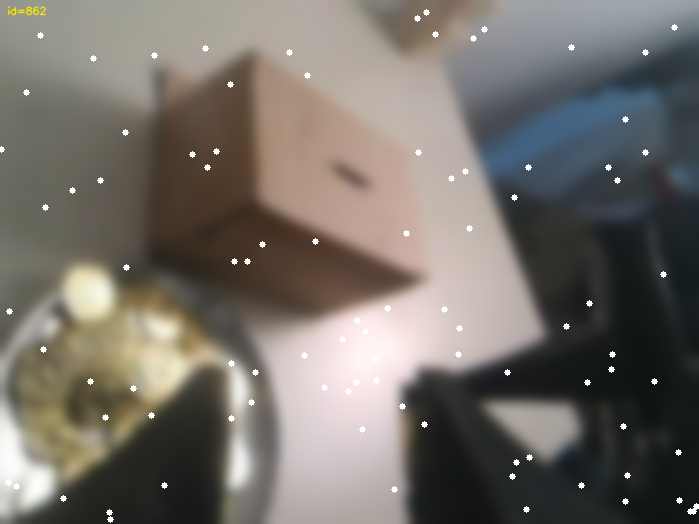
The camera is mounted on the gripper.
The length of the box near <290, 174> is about 22.2 cm.
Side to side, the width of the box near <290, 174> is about 15.8 cm.
